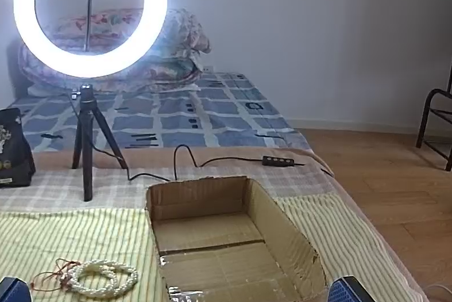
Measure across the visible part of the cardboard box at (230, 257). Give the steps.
Actual size ≈ 18.8 cm
Edge pixels: (162, 272), (308, 241)
Apparent size = √((308 - 162)² + (272 - 241)²) = 149 px
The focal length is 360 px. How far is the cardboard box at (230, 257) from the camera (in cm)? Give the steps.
Distance = focal length · actual size / apparent size = 360 · 18.8 / 149 = 45.4 cm
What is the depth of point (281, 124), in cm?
104.1
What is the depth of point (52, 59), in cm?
56.0
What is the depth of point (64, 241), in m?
0.495
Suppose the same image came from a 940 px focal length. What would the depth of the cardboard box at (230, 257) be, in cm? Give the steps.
Distance = focal length · actual size / apparent size = 940 · 18.8 / 149 = 118.6 cm
